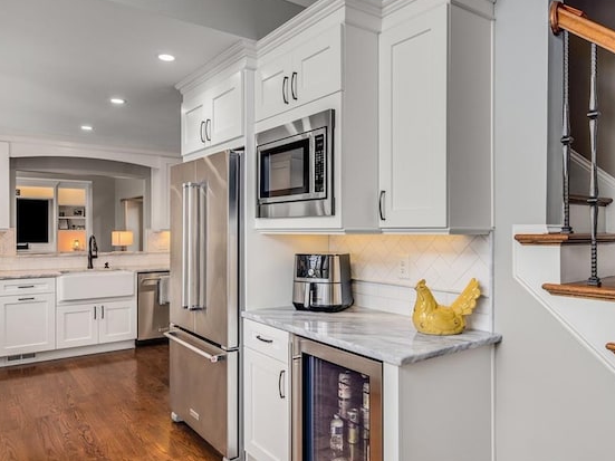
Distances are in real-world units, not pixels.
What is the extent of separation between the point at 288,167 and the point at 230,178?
0.43 m

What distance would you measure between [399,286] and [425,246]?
11.4 inches

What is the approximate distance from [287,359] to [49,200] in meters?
4.62

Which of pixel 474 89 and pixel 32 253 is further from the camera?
pixel 32 253

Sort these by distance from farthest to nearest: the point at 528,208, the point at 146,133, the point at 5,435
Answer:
the point at 146,133 > the point at 5,435 > the point at 528,208

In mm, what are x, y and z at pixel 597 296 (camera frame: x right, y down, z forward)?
(1056, 240, 1748)

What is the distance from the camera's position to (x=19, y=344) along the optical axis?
15.7ft

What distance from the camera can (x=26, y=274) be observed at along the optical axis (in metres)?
4.91

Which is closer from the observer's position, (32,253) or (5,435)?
(5,435)

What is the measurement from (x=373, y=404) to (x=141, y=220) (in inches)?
203

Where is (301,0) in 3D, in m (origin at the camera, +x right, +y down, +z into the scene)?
(-0.03, -1.29, 2.65)

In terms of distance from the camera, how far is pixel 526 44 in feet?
6.66

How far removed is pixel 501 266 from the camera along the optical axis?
2.12 metres

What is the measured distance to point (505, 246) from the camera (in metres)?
2.10

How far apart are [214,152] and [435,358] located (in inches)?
75.6

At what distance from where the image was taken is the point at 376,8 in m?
2.23

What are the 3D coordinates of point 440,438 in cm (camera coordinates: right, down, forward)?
(54, 84, 193)

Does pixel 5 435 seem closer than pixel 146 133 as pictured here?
Yes

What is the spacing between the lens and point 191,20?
2490mm

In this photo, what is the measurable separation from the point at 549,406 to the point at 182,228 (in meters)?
2.32

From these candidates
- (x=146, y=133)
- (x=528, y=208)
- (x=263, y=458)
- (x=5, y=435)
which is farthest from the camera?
(x=146, y=133)

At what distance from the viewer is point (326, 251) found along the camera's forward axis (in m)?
3.06

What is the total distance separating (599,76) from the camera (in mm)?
2644
